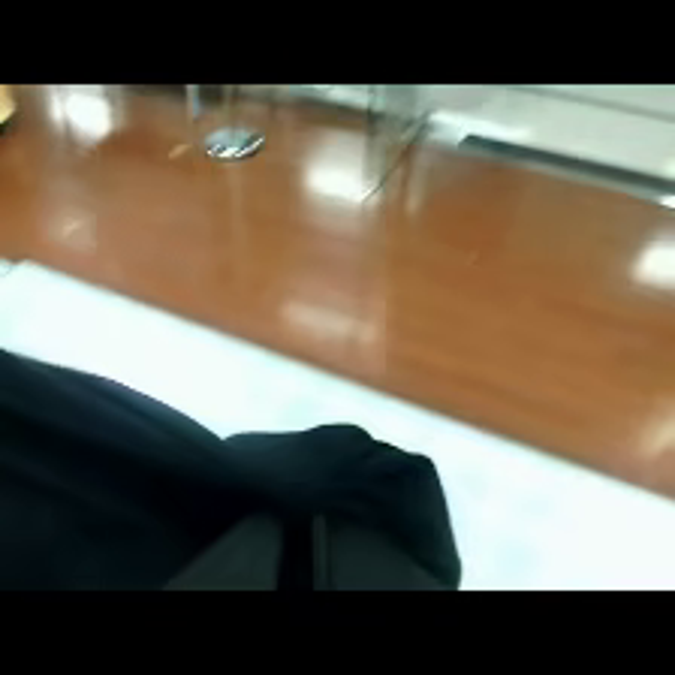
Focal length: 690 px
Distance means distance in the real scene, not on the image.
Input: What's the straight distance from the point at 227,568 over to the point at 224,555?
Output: 7 mm
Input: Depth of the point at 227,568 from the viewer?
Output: 139 mm
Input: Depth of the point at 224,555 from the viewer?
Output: 146 mm
